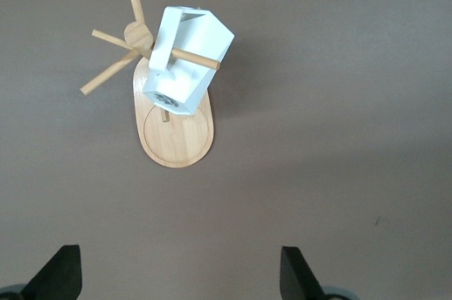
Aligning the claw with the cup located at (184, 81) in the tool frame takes 1.0cm left and 10.6cm up.
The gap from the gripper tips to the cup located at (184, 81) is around 24.0cm.
